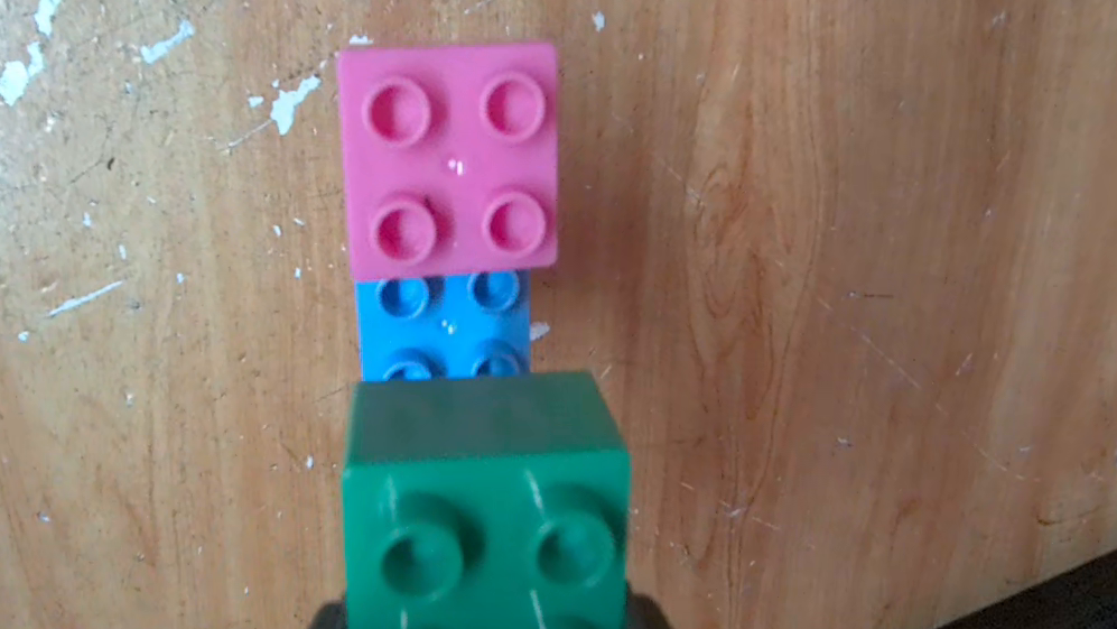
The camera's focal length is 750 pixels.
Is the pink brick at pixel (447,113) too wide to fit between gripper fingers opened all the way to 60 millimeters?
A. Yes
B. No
B

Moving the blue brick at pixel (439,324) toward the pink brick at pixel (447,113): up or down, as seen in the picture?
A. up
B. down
A

